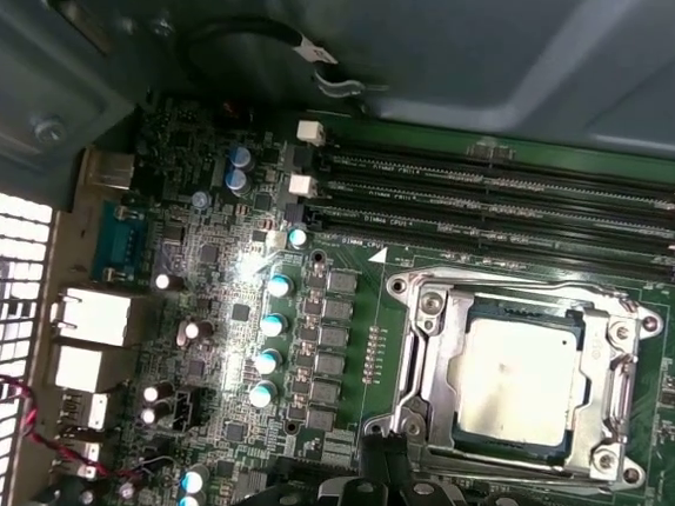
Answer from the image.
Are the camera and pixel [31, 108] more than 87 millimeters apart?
yep

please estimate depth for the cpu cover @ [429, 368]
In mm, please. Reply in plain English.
The depth at the cpu cover @ [429, 368] is 169 millimeters.

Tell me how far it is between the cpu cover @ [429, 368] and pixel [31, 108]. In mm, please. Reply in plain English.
The segment joining the cpu cover @ [429, 368] and pixel [31, 108] has a length of 145 millimeters.

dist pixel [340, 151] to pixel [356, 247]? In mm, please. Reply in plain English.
Pixel [340, 151] and pixel [356, 247] are 38 millimeters apart.

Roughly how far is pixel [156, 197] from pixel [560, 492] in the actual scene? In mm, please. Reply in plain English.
Between pixel [156, 197] and pixel [560, 492], the distance is 190 millimeters.

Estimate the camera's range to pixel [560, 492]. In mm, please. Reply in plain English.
The image puts pixel [560, 492] at a depth of 167 millimeters.

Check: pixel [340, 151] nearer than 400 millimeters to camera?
yep

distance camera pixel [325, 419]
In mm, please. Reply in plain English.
Pixel [325, 419] is at a depth of 169 millimeters.

